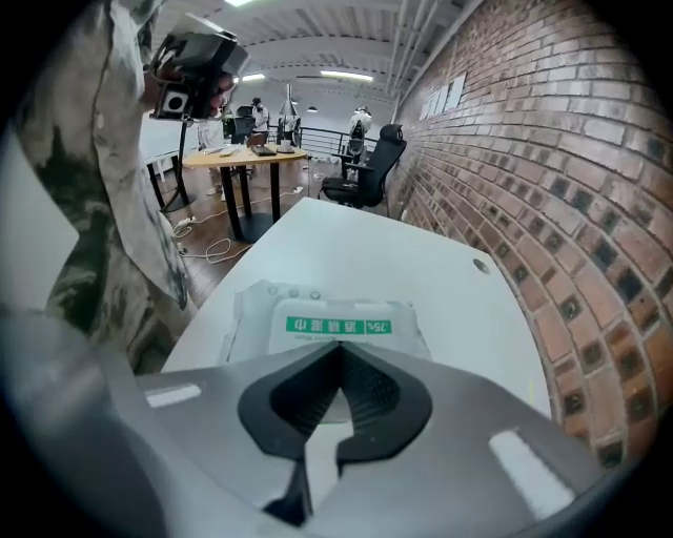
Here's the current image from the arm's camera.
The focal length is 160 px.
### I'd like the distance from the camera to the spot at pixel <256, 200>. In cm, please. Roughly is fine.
Roughly 195cm.

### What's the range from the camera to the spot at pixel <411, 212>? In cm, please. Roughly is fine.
Around 125cm.

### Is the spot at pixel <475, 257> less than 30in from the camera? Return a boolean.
True

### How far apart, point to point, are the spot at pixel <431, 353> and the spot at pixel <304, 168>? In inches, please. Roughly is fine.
Straight line: 163in.

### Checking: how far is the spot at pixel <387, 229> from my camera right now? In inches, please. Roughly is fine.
I'd say 14in.

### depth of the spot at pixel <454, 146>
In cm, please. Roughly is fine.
I'd say 68cm.

